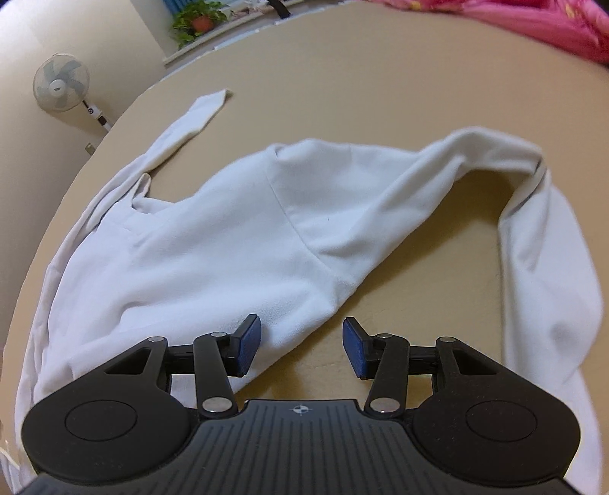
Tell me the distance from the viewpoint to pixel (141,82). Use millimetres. 1433 mm
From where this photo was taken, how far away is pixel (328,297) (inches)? 6.2 in
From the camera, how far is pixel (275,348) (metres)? 0.149 m
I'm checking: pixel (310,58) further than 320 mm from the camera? yes
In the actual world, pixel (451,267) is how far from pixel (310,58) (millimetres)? 512 mm
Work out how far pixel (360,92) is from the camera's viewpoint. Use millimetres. 326 mm
